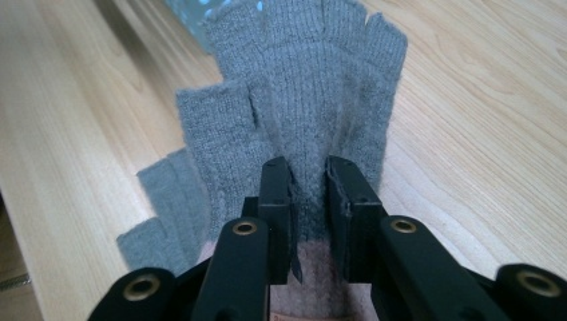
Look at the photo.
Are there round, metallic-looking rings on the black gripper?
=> Yes, there are.
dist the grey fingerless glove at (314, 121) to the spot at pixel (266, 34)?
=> 4.9 centimeters
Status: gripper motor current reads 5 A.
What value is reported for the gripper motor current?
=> The reported gripper motor current is 5 A.
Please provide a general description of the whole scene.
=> Grey knitted fingerless gloves lie on a light wood-grain surface, with a black two-jawed gripper positioned over them. Part of a blue item with pale spots is visible at the top edge of the photo.
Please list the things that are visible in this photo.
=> The photo shows grey knitted fingerless gloves, a black gripper, a light wood-grain surface and part of a blue item with pale spots.
